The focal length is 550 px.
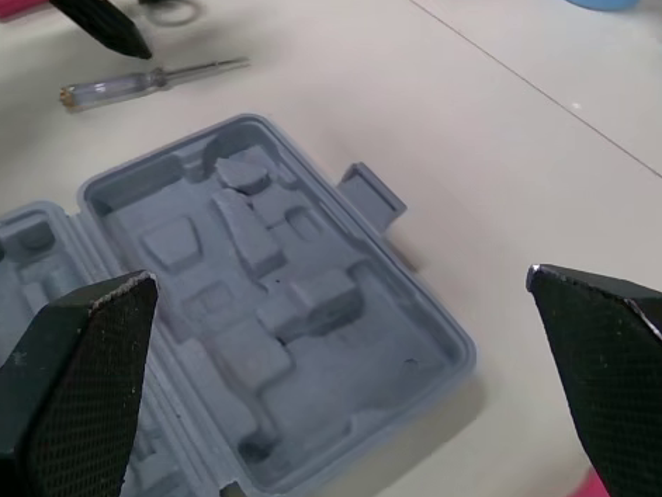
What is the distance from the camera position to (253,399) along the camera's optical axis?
0.240m

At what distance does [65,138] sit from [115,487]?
1.051 ft

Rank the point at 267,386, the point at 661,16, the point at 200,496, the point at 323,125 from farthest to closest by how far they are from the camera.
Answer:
the point at 661,16 > the point at 323,125 > the point at 267,386 > the point at 200,496

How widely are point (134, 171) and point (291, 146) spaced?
0.091m

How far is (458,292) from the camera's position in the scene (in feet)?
0.937

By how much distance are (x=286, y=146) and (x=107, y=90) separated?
144 millimetres

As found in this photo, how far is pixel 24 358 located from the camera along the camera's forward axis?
6.4 centimetres

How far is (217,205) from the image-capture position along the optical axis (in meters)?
0.300

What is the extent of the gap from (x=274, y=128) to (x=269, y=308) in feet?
0.388

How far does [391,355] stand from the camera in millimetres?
258

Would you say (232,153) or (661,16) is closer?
(232,153)

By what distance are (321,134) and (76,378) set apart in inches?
11.89

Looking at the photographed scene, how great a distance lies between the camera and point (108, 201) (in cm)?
30.1

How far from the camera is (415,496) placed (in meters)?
0.227

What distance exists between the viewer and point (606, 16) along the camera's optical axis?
456 millimetres

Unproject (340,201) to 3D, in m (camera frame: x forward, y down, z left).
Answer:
(0.293, -0.025, -0.005)

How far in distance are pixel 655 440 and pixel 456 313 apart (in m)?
0.209

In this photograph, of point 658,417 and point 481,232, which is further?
point 481,232

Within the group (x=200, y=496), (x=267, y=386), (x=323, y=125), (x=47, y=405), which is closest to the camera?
(x=47, y=405)

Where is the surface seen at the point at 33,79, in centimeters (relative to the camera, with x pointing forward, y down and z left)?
(37.6, -12.1, 21.4)

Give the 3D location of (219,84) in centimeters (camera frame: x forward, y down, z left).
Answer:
(37.8, -11.5, 7.8)

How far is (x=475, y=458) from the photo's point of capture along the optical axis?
0.237 m
